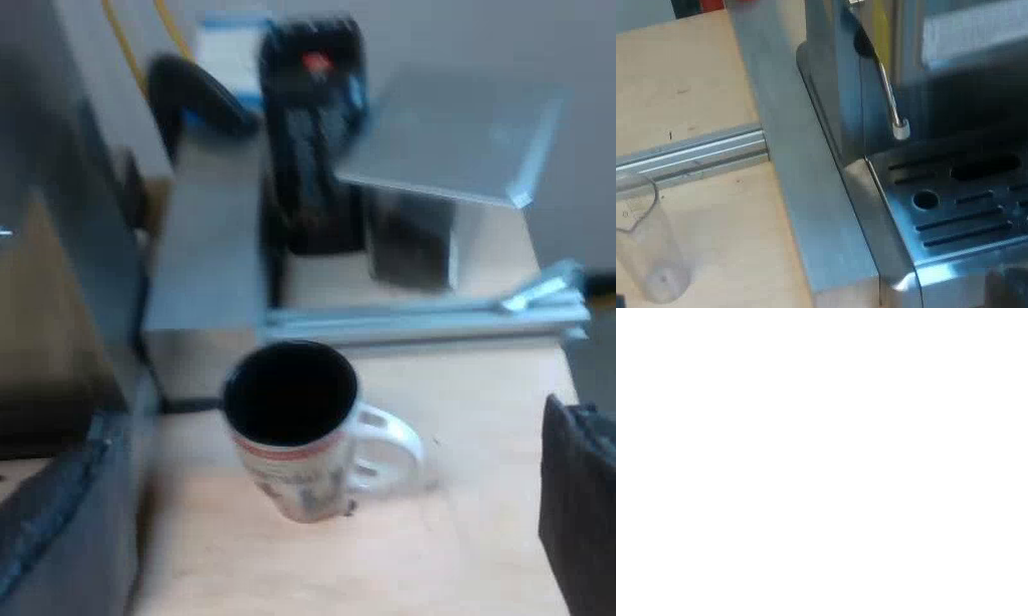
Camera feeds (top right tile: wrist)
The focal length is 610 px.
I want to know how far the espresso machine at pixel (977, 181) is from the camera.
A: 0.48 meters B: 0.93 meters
A: 0.48 meters

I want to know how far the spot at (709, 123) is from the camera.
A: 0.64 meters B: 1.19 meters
A: 0.64 meters

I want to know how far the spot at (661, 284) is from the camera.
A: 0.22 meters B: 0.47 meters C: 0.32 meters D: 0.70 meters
B: 0.47 meters

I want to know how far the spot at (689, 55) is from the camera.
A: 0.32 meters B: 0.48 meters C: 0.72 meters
C: 0.72 meters

